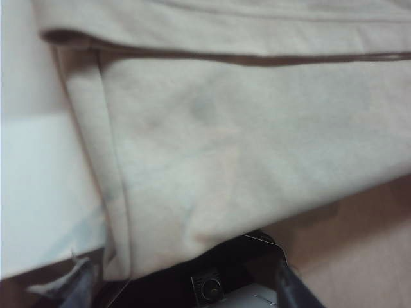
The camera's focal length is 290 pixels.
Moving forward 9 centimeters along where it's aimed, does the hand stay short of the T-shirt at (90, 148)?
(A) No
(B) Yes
(A) No
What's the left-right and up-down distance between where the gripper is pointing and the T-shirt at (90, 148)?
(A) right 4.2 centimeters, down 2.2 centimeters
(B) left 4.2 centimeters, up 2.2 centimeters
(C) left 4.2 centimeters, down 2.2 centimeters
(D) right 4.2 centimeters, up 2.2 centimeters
(B) left 4.2 centimeters, up 2.2 centimeters
